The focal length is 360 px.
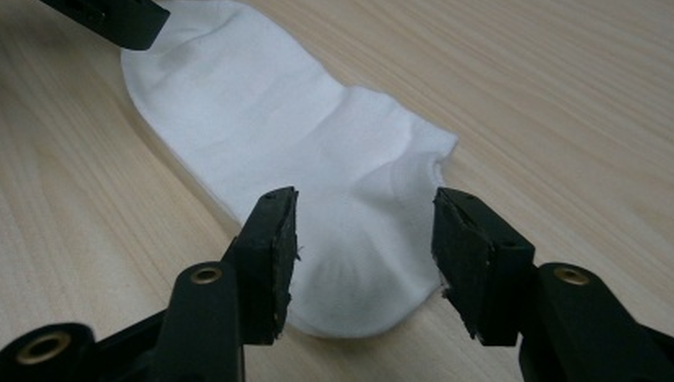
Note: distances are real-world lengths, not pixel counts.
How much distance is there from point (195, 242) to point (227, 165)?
33mm

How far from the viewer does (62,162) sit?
0.148 meters

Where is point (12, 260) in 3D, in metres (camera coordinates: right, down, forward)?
(-0.117, 0.025, 0.126)

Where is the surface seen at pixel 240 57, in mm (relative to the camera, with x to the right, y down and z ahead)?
(-47, -65, 173)

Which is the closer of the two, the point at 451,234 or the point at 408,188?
the point at 451,234

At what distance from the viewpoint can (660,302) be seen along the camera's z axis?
134 mm

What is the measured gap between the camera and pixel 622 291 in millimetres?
135

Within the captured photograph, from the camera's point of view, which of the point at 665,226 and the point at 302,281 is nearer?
the point at 302,281

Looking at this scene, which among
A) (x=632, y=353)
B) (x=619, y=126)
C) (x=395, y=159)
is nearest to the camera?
(x=632, y=353)

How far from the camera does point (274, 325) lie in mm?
71

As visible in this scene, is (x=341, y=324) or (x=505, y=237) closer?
(x=505, y=237)

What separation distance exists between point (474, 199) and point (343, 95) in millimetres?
97

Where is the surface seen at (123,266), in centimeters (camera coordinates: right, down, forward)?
(-7.8, 2.8, 12.8)

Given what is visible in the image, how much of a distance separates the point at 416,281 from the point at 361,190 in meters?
0.036

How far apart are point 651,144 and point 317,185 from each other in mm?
168

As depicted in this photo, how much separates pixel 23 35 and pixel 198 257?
0.166 m

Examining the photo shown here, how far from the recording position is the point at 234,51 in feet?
0.573

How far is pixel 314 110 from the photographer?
0.531 feet

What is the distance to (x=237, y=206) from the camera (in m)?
0.133

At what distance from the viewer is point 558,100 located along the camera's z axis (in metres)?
0.185

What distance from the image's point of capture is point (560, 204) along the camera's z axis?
0.501 feet

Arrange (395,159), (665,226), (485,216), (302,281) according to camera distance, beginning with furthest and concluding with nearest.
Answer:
1. (665,226)
2. (395,159)
3. (302,281)
4. (485,216)
